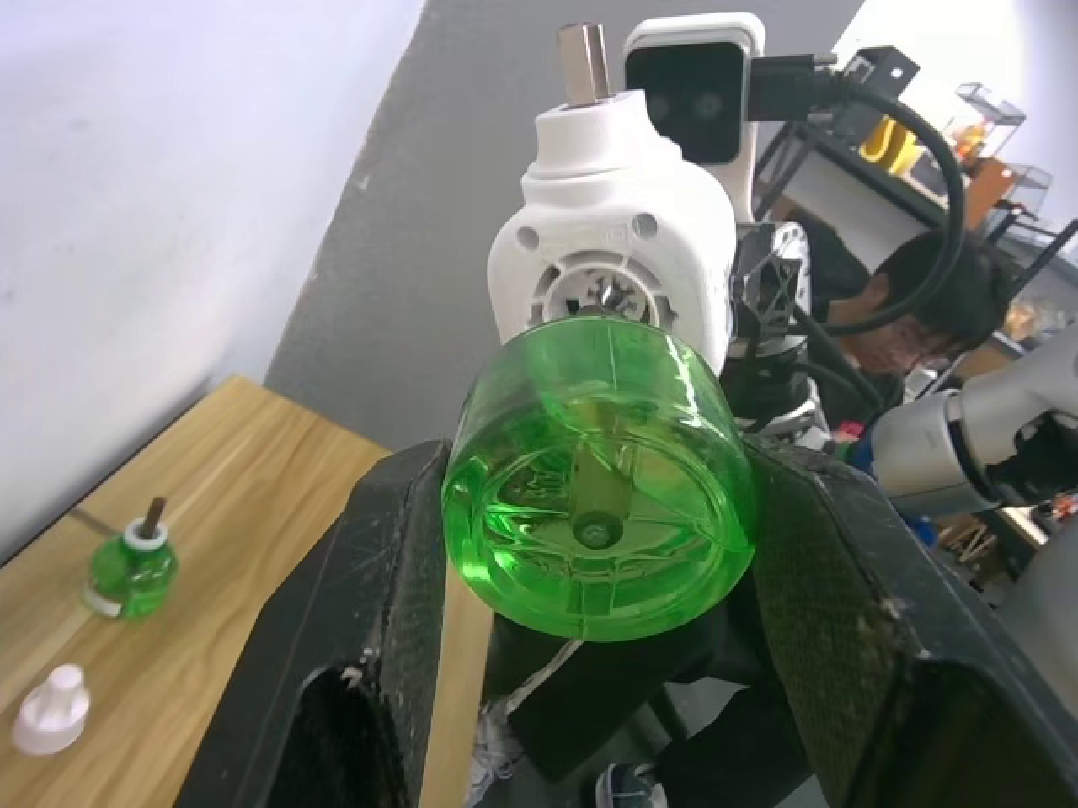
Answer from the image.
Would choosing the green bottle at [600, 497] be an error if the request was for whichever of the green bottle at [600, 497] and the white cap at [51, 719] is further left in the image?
Yes.

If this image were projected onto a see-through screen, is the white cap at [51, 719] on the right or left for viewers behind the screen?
Right.

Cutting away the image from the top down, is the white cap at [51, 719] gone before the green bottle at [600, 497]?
No.

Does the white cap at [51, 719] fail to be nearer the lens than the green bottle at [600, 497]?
Yes.

